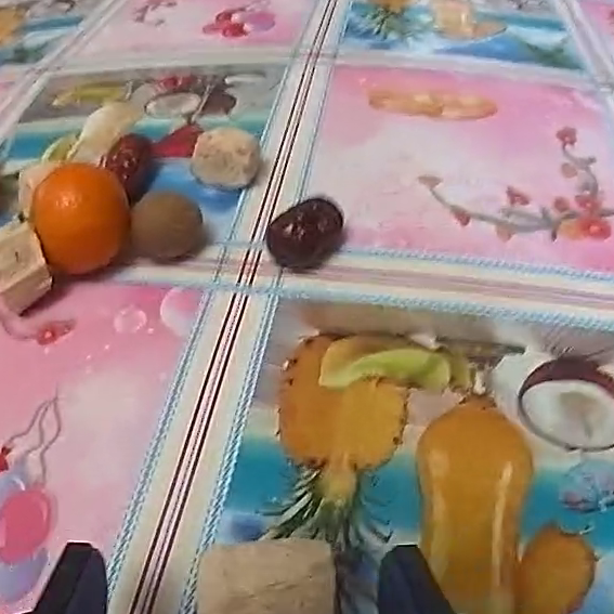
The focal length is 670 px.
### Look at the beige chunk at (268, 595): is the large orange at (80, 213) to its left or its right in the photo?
Left.

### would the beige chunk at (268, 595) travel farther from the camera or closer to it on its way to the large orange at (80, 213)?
Farther.

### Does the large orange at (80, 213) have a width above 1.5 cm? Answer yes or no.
Yes.

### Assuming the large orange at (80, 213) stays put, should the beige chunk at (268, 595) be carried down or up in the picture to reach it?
Up.

